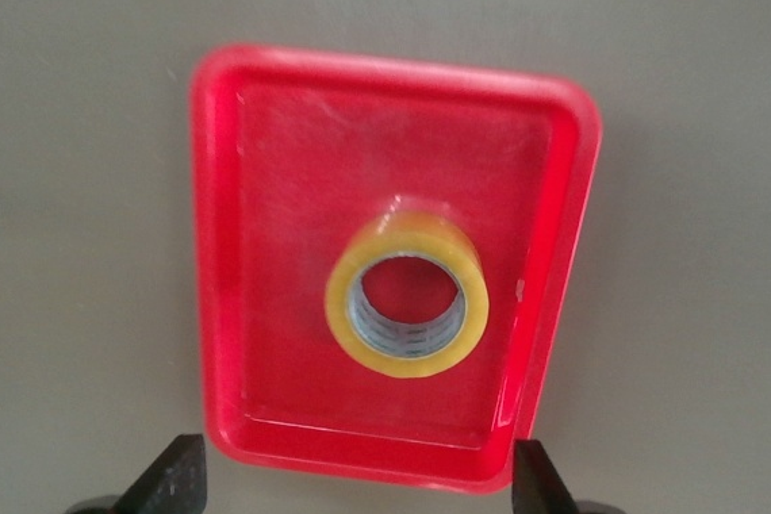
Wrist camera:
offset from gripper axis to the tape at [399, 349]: 14mm to the right, then 32mm down
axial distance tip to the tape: 221mm
